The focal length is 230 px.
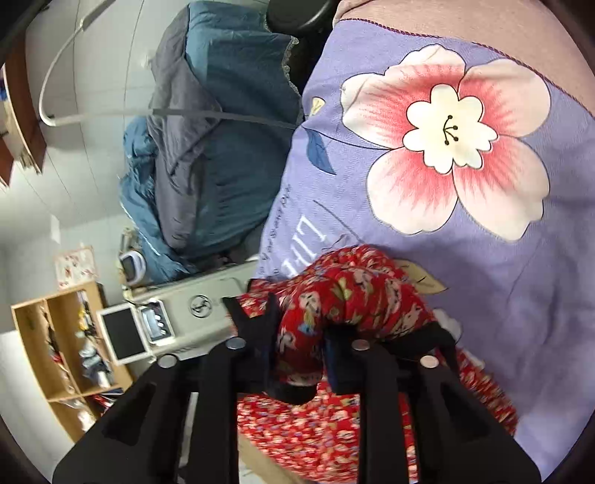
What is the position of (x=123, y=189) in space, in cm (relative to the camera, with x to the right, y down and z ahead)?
(-112.2, -35.3, 114.0)

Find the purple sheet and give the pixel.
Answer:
[521, 298]

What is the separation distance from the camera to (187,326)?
104.9 centimetres

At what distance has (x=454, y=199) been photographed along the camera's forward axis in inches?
4.05

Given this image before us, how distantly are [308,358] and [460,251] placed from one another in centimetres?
10.1

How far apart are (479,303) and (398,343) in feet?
0.221

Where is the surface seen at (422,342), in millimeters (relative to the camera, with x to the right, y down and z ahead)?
(58, 45, 87)

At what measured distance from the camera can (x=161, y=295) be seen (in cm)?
104.9

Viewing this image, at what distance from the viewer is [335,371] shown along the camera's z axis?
6.8cm

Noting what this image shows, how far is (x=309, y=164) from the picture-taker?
187 millimetres

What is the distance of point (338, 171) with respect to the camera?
16.3 centimetres

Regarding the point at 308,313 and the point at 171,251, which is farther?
the point at 171,251

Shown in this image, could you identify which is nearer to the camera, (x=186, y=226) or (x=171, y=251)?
(x=186, y=226)

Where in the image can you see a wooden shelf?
[48, 353]

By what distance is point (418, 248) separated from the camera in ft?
0.424

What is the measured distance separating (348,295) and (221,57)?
20.03 inches

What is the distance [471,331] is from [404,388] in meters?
0.087

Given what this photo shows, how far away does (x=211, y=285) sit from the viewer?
1.216 m

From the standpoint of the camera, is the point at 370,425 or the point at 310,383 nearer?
the point at 370,425
